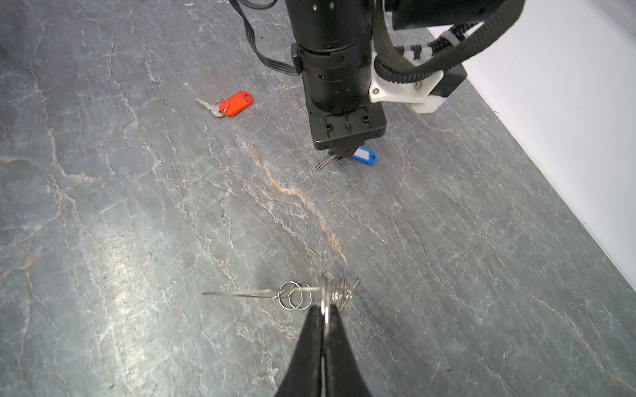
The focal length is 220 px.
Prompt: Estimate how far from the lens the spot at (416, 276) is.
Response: Roughly 25.9 cm.

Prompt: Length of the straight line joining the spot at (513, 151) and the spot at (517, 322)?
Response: Looks like 27.3 cm.

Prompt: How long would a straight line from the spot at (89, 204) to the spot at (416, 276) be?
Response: About 34.3 cm apart.

